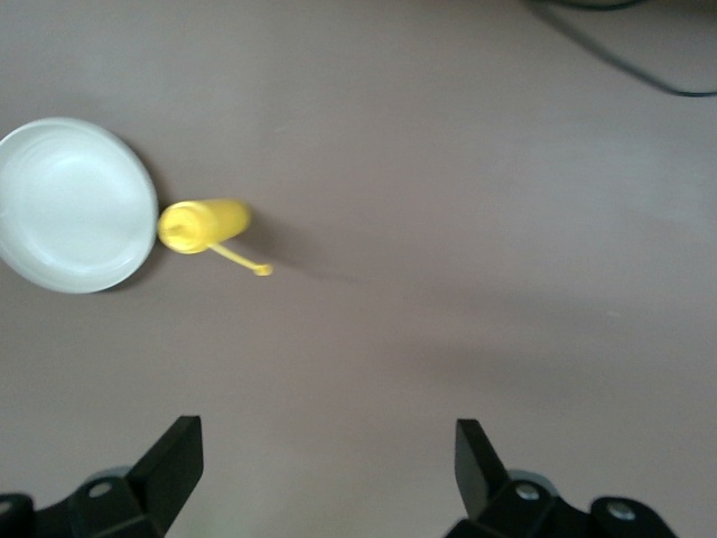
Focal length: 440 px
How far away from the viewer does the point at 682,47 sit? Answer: about 0.490 m
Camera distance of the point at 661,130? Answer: about 0.509 m
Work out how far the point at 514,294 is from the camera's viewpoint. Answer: about 0.551 m
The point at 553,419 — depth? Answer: about 0.590 m
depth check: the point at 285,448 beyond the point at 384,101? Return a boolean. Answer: true
